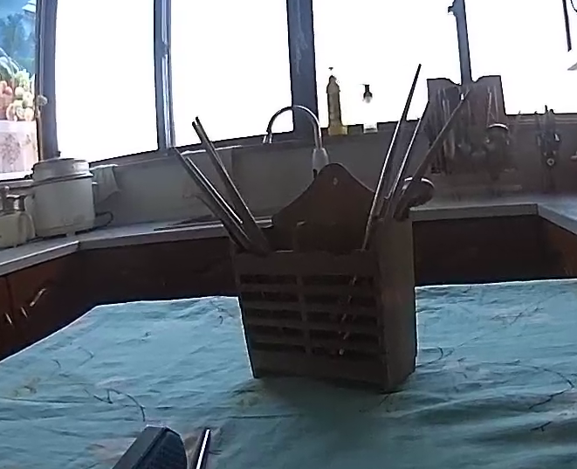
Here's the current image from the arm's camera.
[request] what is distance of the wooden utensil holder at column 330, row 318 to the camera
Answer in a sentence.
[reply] The wooden utensil holder at column 330, row 318 is at a depth of 431 millimeters.
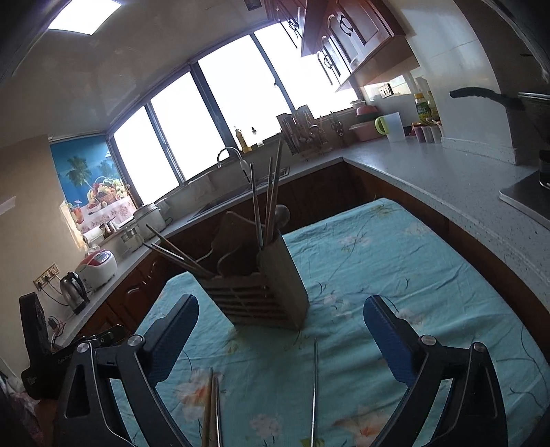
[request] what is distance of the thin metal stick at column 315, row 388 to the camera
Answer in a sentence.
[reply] The thin metal stick at column 315, row 388 is at a depth of 197 millimeters.
